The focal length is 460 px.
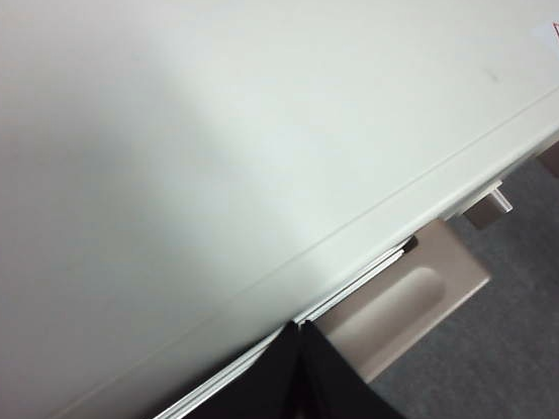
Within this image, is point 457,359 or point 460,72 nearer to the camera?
point 460,72

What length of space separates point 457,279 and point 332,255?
0.158 ft

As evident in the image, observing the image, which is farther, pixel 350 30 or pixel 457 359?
pixel 457 359

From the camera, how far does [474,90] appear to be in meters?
0.141

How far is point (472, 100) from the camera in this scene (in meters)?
0.140

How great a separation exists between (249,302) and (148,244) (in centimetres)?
2.9

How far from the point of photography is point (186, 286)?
0.113m

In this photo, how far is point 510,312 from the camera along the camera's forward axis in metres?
0.353

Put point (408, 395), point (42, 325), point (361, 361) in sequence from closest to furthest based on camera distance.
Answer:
1. point (42, 325)
2. point (361, 361)
3. point (408, 395)

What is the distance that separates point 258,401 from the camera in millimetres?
82

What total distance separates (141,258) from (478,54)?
0.119 m

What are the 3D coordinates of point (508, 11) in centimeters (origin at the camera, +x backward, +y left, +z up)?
(-15.3, -7.7, 6.6)

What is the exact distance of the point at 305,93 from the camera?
0.438 ft

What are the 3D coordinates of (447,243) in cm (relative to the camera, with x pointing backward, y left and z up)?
(-14.7, -5.4, -1.1)

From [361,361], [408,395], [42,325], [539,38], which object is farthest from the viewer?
[408,395]

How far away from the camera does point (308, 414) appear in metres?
0.100

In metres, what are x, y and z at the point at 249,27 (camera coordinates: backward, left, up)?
(-0.138, 0.009, 0.054)

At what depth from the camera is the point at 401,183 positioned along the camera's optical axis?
0.128 metres

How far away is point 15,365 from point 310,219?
7.6cm

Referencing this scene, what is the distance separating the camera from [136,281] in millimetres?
112

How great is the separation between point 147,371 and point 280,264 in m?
0.040

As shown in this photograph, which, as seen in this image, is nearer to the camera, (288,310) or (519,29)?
(288,310)
